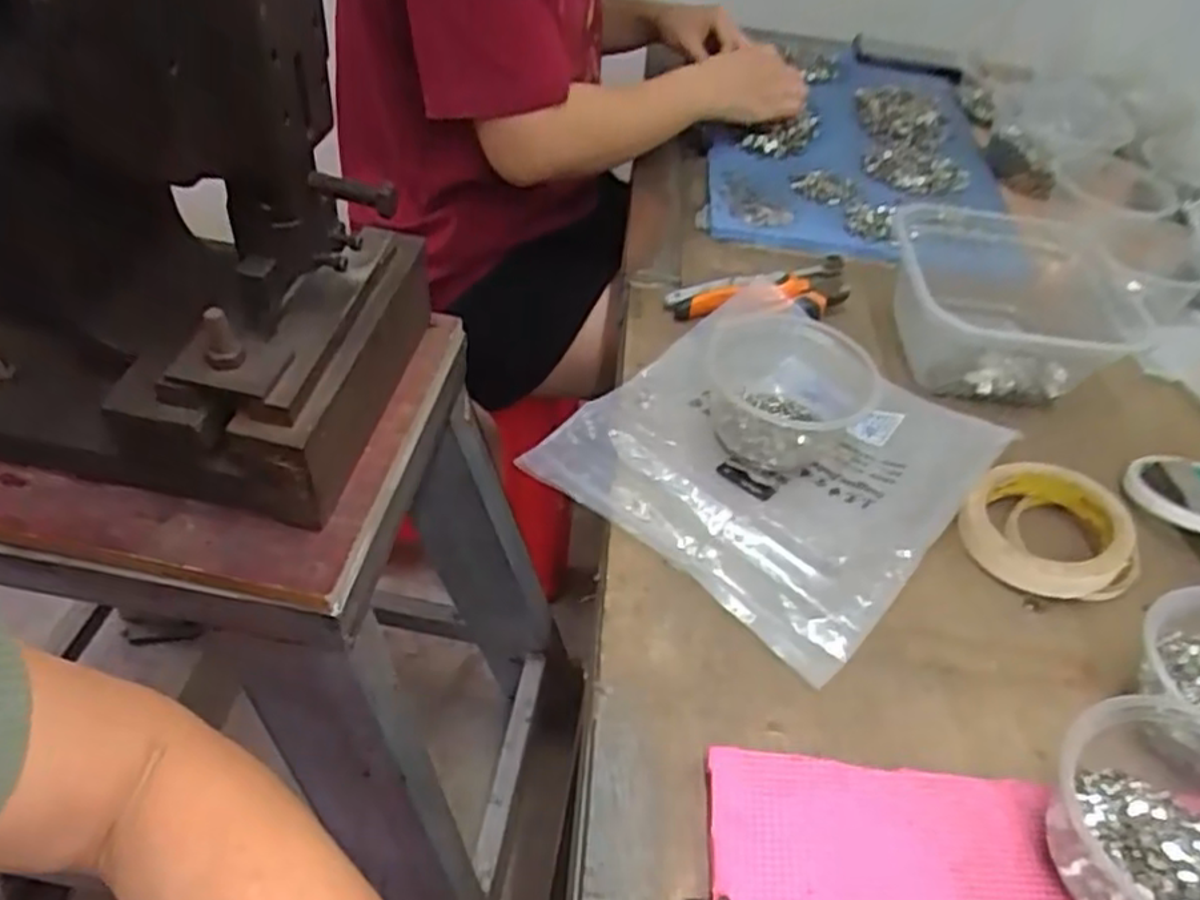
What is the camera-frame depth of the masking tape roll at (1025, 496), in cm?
52.7
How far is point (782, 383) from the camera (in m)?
0.552
